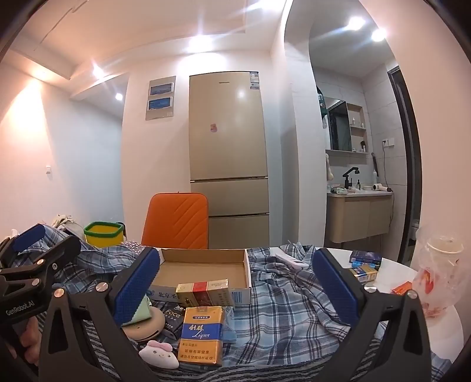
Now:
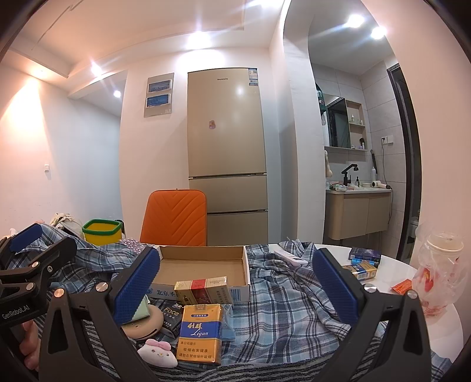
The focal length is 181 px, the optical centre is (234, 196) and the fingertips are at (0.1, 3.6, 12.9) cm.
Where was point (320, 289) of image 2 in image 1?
[320, 292]
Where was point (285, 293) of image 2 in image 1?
[286, 295]
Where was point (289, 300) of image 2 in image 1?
[290, 303]
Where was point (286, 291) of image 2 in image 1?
[287, 294]
